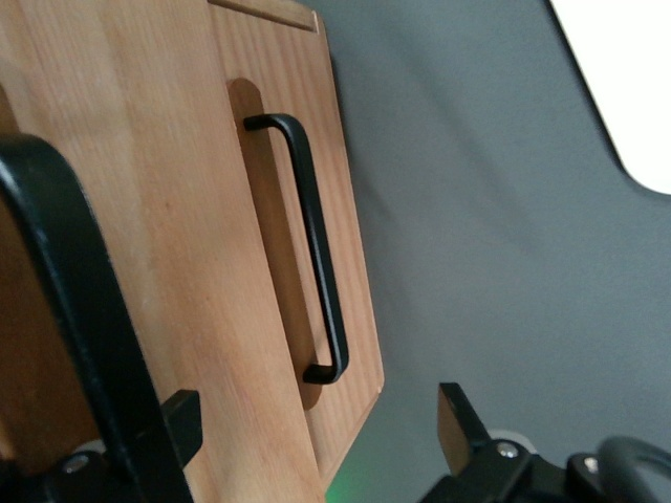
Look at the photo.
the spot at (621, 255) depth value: 11.0 inches.
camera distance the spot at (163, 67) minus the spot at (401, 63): -6.1 inches.
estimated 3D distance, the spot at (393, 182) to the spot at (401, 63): 3.6 inches.
